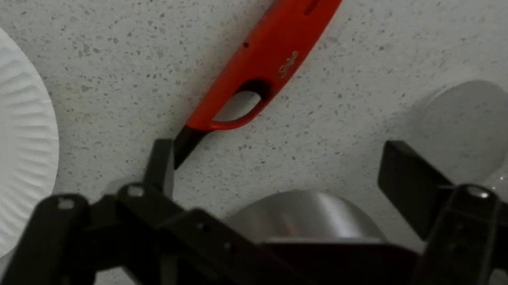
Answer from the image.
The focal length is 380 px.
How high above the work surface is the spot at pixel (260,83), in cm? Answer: 2.4 cm
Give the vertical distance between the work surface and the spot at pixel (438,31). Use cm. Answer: 0.0 cm
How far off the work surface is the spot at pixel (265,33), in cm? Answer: 2.8 cm
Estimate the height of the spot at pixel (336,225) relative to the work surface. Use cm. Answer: 4.5 cm
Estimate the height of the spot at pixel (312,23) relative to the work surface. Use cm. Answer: 3.0 cm
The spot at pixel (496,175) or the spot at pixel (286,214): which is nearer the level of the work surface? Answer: the spot at pixel (496,175)
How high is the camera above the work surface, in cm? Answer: 26.0 cm
